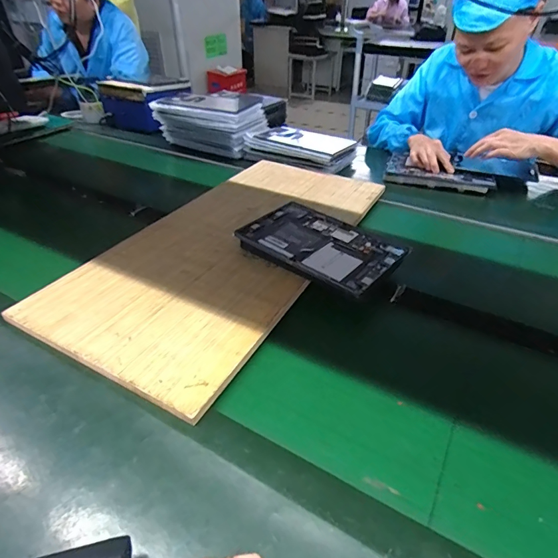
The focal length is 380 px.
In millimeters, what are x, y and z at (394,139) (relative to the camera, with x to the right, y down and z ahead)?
(327, -397, 1090)

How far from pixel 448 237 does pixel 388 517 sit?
0.64m

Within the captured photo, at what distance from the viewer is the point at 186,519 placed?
0.35 metres

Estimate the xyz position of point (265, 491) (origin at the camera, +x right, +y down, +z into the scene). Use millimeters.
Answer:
(-13, 204, 368)

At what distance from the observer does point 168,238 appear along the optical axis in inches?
27.67

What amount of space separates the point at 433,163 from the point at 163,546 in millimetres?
940

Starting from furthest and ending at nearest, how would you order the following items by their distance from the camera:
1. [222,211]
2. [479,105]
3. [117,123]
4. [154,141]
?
[117,123] → [154,141] → [479,105] → [222,211]

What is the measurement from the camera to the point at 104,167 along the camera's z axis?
1222 millimetres

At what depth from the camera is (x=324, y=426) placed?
16.82 inches

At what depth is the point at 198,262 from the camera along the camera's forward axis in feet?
2.13

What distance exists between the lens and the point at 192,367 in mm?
466

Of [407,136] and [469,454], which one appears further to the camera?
[407,136]

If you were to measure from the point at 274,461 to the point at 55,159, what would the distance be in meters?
1.28

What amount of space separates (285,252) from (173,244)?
0.21m

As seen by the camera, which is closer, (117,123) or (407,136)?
(407,136)

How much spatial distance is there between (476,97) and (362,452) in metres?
1.01

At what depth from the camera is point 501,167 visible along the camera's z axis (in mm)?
1038

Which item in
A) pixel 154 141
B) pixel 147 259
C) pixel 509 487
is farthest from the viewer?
pixel 154 141

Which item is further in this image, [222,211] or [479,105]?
[479,105]

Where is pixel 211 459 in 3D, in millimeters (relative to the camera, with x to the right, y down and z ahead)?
(-69, 185, 394)

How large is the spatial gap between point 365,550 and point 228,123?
3.171 feet

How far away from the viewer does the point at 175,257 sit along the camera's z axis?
65.6cm

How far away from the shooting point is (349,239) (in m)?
0.66
